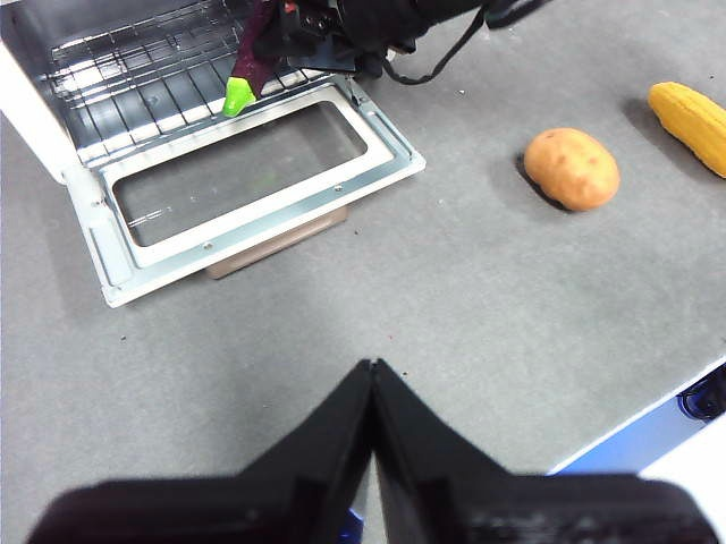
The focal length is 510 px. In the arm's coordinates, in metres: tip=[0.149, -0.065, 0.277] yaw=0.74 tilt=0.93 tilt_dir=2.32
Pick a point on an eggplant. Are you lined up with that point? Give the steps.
Eggplant: at (252, 57)
Where the gripper would land if lowered straight down: (380, 533)
Error right in the picture ≈ -0.110 m
Error up in the picture ≈ 0.369 m
Picture right, in the arm's axes = (cos(yaw), sin(yaw)) = (cos(0.74), sin(0.74)) = (0.738, 0.674)
Picture up, in the arm's axes = (-sin(yaw), cos(yaw)) = (-0.674, 0.738)
Move = error right × picture right + error up × picture up = -0.110 × (0.738, 0.674) + 0.369 × (-0.674, 0.738) = (-0.330, 0.198) m
Target = tip + move = (0.149, -0.065) + (-0.330, 0.198) = (-0.181, 0.133) m
Length of the move = √((-0.330)² + 0.198²) = 0.385 m
Lined up (within 0.02 m)? 0.385 ≥ 0.02, so no
